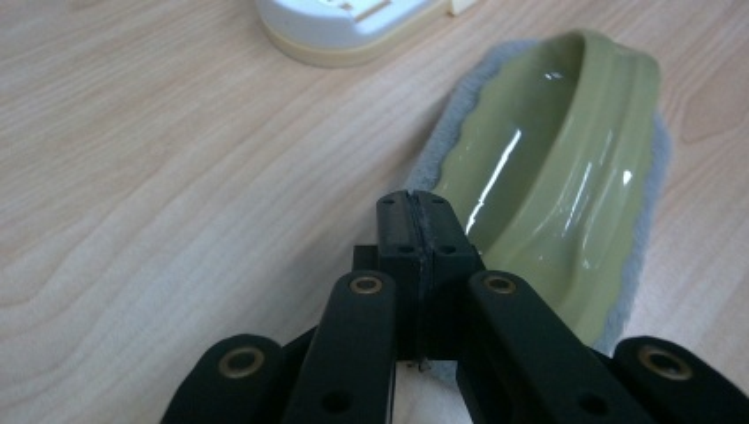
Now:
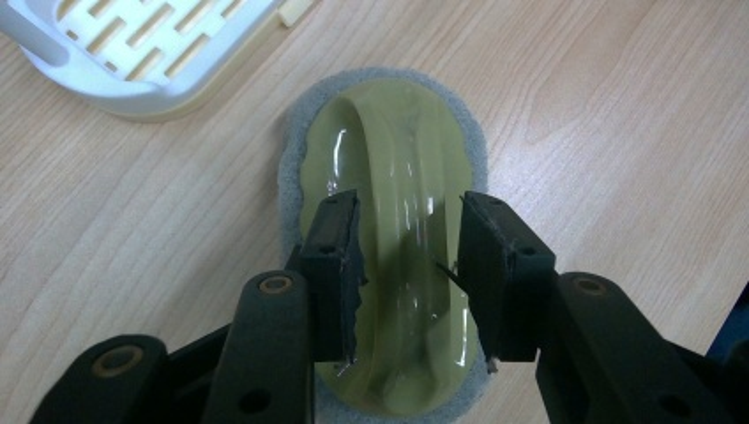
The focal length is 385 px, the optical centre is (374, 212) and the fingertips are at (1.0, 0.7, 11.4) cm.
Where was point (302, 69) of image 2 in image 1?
[463, 48]
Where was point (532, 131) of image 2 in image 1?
[688, 132]
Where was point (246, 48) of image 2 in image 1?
[419, 20]
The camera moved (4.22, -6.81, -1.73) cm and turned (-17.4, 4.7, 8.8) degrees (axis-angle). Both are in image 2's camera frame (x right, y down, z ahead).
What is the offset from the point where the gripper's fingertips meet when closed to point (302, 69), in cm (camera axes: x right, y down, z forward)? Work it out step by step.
Same point in image 1: (463, 48)
Lens distortion: small
Without the rotation = (463, 48) rotated by (17.4, -4.7, -8.8) degrees = (404, -125)
Disparity in y = -125 - 69 = -194 px
Pixels from centre = -125 - 212 = -337 px
Depth = (focal length * move down - pixels from centre * move ahead) / disparity = (385 * (-6.81) - (-337) * (-1.73)) / (-194) = (-2621.85 - 583.01) / (-194) = -3204.86 / (-194) = 16.5 cm
Right of the camera = (x - centre x) * depth / focal length = (302 - 374) * 16.5 / 385 = -3.1 cm
Down from the camera = (y - centre y) * depth / focal length = (69 - 212) * 16.5 / 385 = -6.1 cm
Offset = (right, down, depth) - fingertips = (-3.1, -6.1, 16.5) - (1.0, 0.7, 11.4) = (-4.1, -6.8, 5.1) cm
Between the fingers? no
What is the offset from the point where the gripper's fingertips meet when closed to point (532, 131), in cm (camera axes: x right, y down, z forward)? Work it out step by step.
Same point in image 1: (688, 132)
Lens distortion: small
Without the rotation = (688, 132) rotated by (17.4, -4.7, -8.8) degrees = (650, -43)
Disparity in y = -43 - 131 = -174 px
Pixels from centre = -43 - 212 = -255 px
Depth = (focal length * move down - pixels from centre * move ahead) / disparity = (385 * (-6.81) - (-255) * (-1.73)) / (-174) = (-2621.85 - 441.15) / (-174) = -3063 / (-174) = 17.6 cm
Right of the camera = (x - centre x) * depth / focal length = (532 - 374) * 17.6 / 385 = 7.2 cm
Down from the camera = (y - centre y) * depth / focal length = (131 - 212) * 17.6 / 385 = -3.7 cm
Offset = (right, down, depth) - fingertips = (7.2, -3.7, 17.6) - (1.0, 0.7, 11.4) = (6.2, -4.4, 6.2) cm
Between the fingers? no
